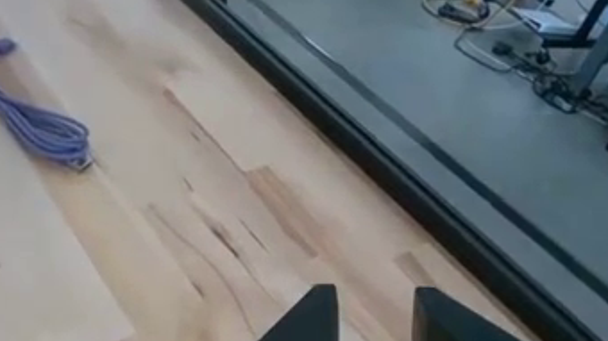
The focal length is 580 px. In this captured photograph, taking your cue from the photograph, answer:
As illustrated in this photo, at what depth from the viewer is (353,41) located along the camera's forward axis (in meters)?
2.711

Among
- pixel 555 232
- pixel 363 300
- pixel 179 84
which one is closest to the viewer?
pixel 363 300

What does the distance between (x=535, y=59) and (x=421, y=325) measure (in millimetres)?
3250

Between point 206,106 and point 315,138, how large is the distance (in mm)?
94

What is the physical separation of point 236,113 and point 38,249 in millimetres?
207

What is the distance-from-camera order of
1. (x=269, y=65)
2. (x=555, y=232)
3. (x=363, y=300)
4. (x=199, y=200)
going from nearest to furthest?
1. (x=363, y=300)
2. (x=199, y=200)
3. (x=269, y=65)
4. (x=555, y=232)

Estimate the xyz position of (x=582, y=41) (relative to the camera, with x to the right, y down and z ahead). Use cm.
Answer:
(147.1, -67.8, 310.6)

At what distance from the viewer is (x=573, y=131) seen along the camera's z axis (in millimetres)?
2625

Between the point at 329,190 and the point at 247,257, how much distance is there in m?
0.102

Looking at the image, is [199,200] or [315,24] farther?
[315,24]

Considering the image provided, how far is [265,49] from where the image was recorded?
1.859 ft

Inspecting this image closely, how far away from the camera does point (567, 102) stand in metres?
2.810

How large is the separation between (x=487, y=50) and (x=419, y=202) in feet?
9.218

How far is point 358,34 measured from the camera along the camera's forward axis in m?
2.794

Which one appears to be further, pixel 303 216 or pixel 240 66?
pixel 240 66

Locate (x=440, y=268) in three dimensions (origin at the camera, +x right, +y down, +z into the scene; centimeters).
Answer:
(9.8, 7.0, 41.3)

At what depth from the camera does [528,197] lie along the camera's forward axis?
2106mm

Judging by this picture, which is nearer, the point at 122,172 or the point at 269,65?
the point at 122,172

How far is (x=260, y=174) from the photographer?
0.443 meters

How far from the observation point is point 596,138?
2.622m

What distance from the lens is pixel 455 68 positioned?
2.775 meters

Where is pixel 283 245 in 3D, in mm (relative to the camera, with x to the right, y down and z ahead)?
(-13, 50, 391)

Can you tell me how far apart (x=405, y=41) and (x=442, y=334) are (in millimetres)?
2880
